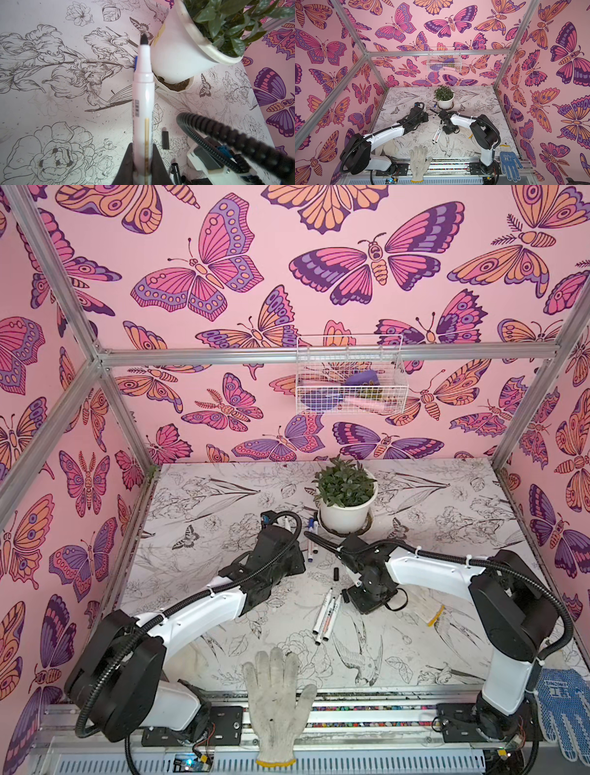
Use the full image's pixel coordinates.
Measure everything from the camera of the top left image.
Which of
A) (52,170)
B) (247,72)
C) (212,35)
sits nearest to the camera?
(212,35)

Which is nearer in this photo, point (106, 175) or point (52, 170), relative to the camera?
point (52, 170)

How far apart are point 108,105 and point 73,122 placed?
6.1cm

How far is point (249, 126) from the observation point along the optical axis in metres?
0.394

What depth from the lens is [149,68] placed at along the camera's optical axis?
58 mm

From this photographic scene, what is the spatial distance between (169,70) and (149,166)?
0.643 ft

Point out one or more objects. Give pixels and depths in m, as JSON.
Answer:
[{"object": "pen", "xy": [143, 96], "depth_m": 0.057}]

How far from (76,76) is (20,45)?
0.098 metres

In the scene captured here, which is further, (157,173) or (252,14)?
(252,14)

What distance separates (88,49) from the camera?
222 millimetres

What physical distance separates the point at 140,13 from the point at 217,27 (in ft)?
0.906

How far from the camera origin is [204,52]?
0.530ft

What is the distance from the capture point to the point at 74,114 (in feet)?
0.585

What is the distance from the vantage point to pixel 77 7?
0.790 ft

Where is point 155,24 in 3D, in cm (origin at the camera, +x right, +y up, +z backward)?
(4.5, 20.1, -33.9)

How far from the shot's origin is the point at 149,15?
339 millimetres

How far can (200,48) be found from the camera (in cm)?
15.0

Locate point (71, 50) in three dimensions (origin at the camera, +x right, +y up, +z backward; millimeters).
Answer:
(-141, 75, -207)
